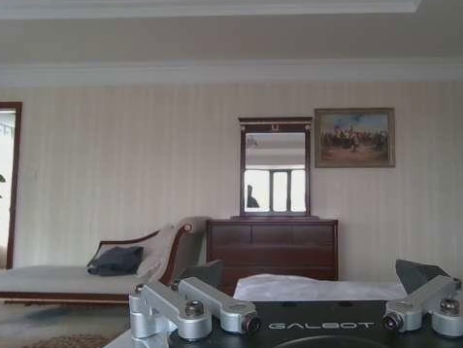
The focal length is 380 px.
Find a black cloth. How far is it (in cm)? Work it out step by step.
Location: (117, 261)
Edge pixels: (89, 262), (140, 260)
Apparent size = √((140 - 89)² + (262 - 260)²) = 51 px
Physical size ≈ 47.1 cm
Depth = focal length × physical size / apparent size = 380 × 47.1 / 51 = 350.9 cm
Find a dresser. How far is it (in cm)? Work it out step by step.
Location: (290, 247)
Edge pixels: (207, 256), (337, 254)
Apparent size = √((337 - 207)² + (256 - 254)²) = 130 px
Physical size ≈ 113.9 cm
Depth = focal length × physical size / apparent size = 380 × 113.9 / 130 = 332.9 cm
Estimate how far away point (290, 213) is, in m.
3.809
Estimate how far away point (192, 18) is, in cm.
307.4
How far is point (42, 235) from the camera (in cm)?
390.6
